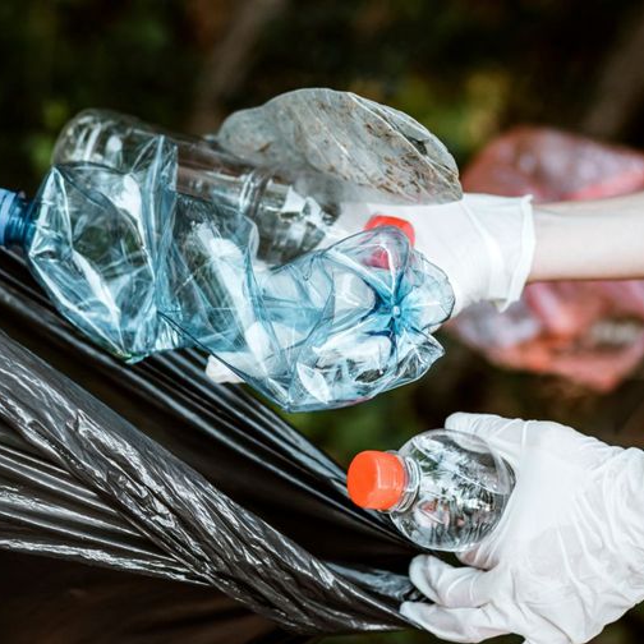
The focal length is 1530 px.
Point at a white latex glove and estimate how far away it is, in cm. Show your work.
Position in the image: (451, 247)
Edges: (208, 359), (530, 226)
Span in the image = √((530 - 208)² + (359 - 226)²) = 348 px
Physical span ≈ 19.9 cm
Depth = focal length × physical span / span in the image = 1530 × 19.9 / 348 = 87.5 cm
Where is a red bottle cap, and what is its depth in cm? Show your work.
Position in the image: (376, 479)
Edges: (357, 504), (395, 455)
Span in the image = √((395 - 357)² + (504 - 455)²) = 62 px
Physical span ≈ 3.0 cm
Depth = focal length × physical span / span in the image = 1530 × 3.0 / 62 = 74.0 cm
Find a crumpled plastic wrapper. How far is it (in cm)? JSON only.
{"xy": [598, 308], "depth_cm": 133.7}
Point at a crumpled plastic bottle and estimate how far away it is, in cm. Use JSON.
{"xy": [219, 289], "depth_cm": 79.0}
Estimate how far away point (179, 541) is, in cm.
74.9
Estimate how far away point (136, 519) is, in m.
0.74
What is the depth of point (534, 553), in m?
0.79
